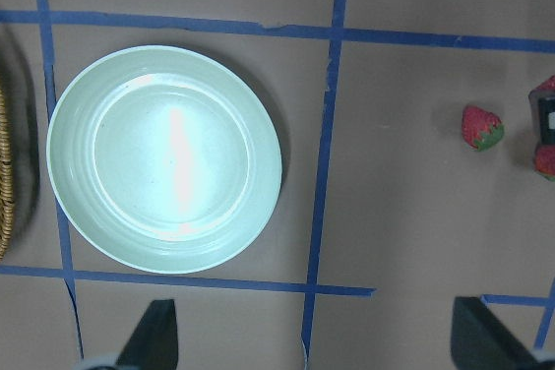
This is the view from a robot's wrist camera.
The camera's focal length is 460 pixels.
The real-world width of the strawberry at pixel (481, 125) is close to 0.038 m.
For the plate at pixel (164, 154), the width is 0.197 m.
